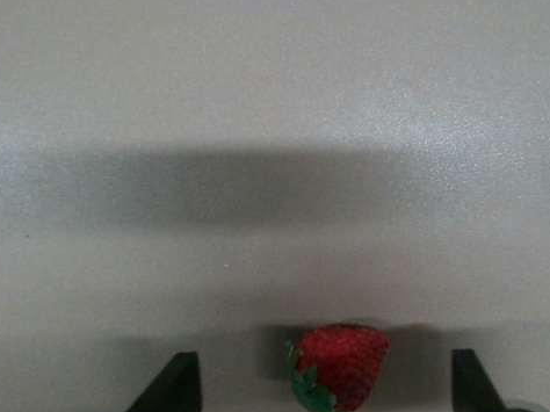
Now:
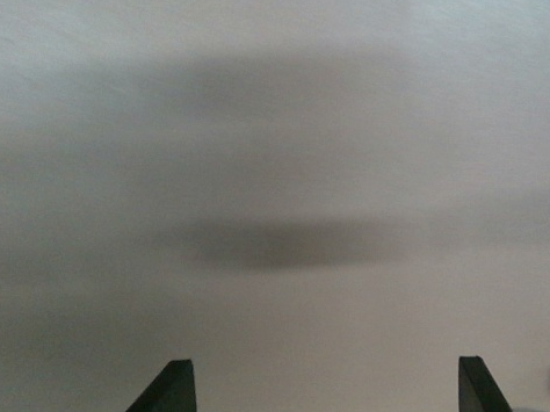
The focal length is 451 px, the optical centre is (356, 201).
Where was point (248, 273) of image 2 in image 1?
out of view
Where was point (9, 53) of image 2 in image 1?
out of view
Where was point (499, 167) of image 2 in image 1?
out of view
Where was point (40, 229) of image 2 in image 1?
out of view
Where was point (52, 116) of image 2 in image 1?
out of view
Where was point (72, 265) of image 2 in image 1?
out of view
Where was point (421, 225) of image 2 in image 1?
out of view
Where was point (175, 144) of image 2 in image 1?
out of view
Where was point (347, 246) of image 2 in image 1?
out of view
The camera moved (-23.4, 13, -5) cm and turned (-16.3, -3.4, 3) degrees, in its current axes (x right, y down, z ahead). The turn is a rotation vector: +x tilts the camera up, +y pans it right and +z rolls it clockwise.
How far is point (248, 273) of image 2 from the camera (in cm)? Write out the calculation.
Match in image 1: out of view, so can't triangulate
Estimated depth ≈ 29.6 cm
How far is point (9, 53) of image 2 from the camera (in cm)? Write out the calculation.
Match in image 1: out of view, so can't triangulate
Estimated depth ≈ 24.9 cm
